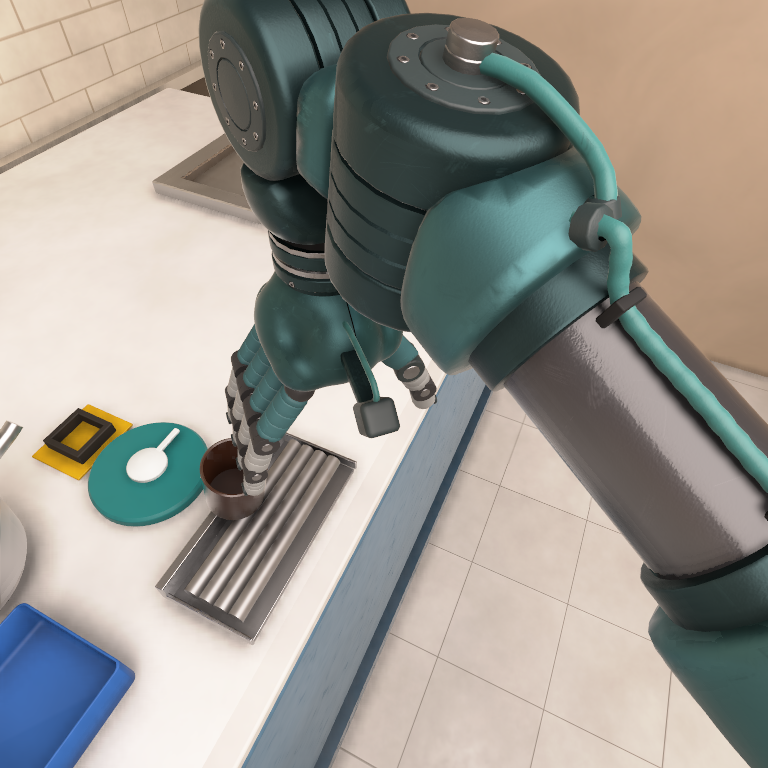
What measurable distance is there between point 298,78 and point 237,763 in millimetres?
682

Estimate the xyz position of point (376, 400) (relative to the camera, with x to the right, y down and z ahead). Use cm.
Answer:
(-0.4, 0.8, 26.2)

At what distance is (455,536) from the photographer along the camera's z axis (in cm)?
170.9

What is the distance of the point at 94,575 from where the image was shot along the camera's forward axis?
0.725 meters

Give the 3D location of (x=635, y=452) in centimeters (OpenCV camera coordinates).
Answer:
(7.3, 2.0, 15.4)

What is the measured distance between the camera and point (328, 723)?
120.0 centimetres

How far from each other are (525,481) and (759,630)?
1778 mm

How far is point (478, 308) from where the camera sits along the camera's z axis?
0.158 metres

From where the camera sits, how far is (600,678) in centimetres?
144.9

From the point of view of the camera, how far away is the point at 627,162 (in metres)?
1.864

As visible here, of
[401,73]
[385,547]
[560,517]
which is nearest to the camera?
[401,73]

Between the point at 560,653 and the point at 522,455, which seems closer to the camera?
the point at 560,653

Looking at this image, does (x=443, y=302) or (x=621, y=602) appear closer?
(x=443, y=302)

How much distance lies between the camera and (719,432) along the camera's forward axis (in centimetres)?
14.4

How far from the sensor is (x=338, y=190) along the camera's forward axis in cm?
18.7

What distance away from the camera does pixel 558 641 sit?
1508mm

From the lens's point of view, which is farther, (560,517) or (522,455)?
(522,455)

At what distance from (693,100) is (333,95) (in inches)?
76.38

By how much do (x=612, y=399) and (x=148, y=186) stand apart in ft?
4.961

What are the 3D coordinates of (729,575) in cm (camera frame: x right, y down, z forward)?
(9.3, 5.2, 14.3)

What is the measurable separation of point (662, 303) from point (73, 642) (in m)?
2.249

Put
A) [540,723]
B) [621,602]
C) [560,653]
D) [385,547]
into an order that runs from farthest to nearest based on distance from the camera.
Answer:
[621,602] → [560,653] → [540,723] → [385,547]

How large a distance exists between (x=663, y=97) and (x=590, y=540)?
1438 mm
